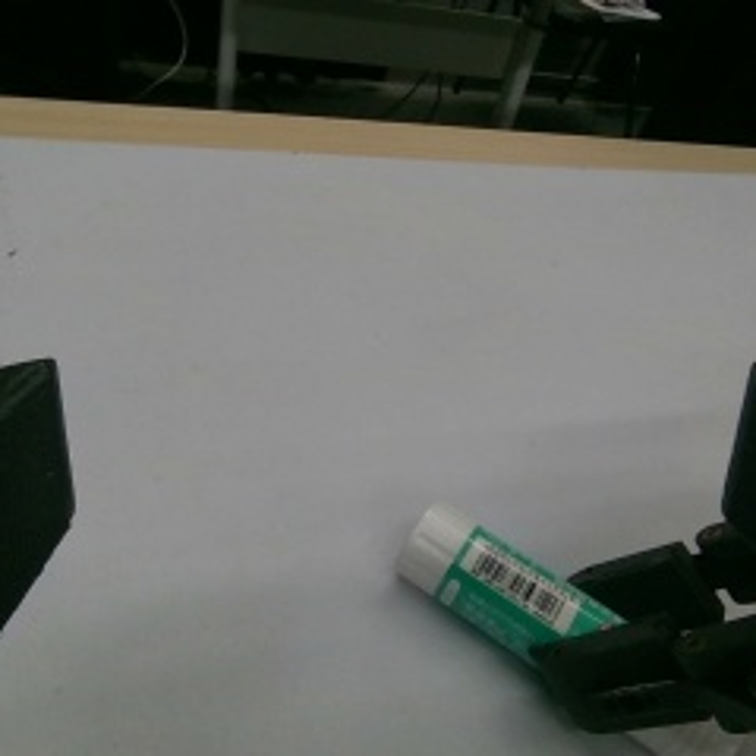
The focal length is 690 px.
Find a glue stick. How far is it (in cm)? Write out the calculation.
Location: (527, 606)
Edge pixels: (482, 629), (528, 557)
Size in the image = √((528 - 482)² + (629 - 557)²) = 85 px
True size ≈ 2.5 cm
Distance = focal length · true size / size in the image = 690 · 2.5 / 85 = 20.3 cm
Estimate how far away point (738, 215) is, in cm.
45.8
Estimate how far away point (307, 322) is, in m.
0.295
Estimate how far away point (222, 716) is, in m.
0.175
